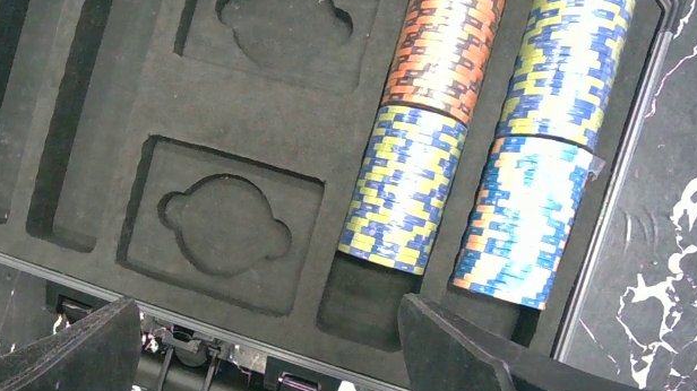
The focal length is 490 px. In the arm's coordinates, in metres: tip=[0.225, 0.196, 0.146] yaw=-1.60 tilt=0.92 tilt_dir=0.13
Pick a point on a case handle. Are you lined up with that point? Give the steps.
Case handle: pixel (215, 388)
Where the gripper would land if it went straight down: (304, 285)
Offset right in the picture ≈ -0.052 m
Offset up in the picture ≈ -0.058 m
Picture right, in the arm's axes = (cos(yaw), sin(yaw)) = (cos(-1.60), sin(-1.60)) = (-0.029, -1.000)
Picture up, in the arm's axes = (-sin(yaw), cos(yaw)) = (1.000, -0.029)
Move = offset right × picture right + offset up × picture up = -0.052 × (-0.029, -1.000) + (-0.058) × (1.000, -0.029) = (-0.056, 0.054) m
New position = tip + move = (0.225, 0.196) + (-0.056, 0.054) = (0.169, 0.250) m
Length of the move = √((-0.056)² + 0.054²) = 0.078 m
Lined up (within 0.02 m)? 0.078 ≥ 0.02, so no
